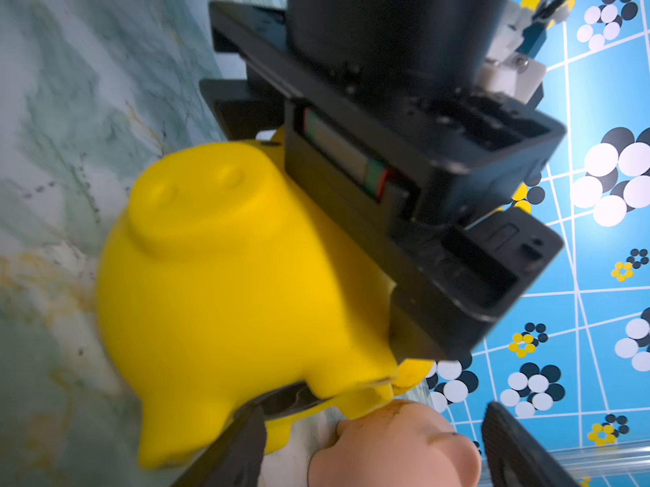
> by how far is the pale pink piggy bank above or below the gripper axis in the wrist cam image
8.4 centimeters down
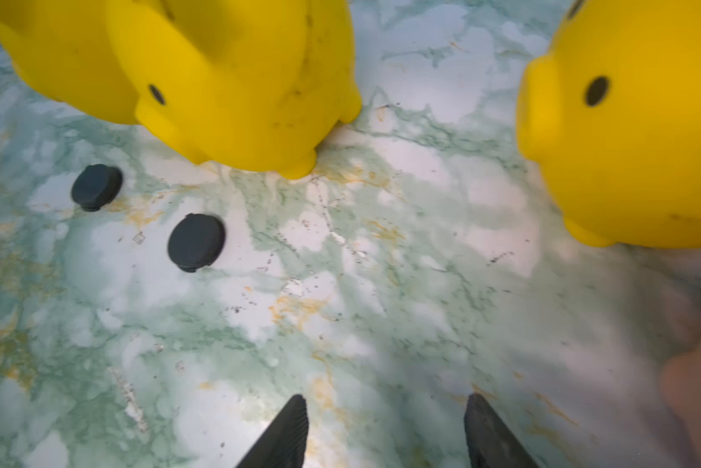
> by how far is the yellow piggy bank located at (240, 71) above or below the gripper axis in the wrist cam image
9.7 centimeters up
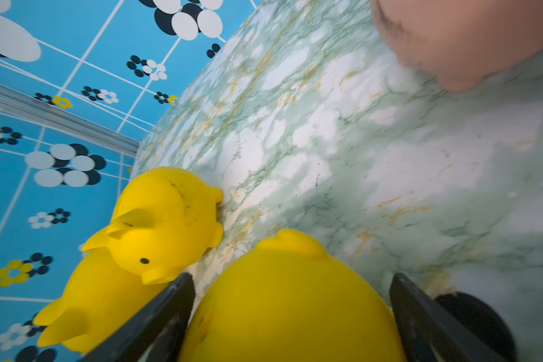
> by how far is the pale pink piggy bank located at (456, 36) above or below the gripper axis in the wrist cam image
9.7 centimeters up
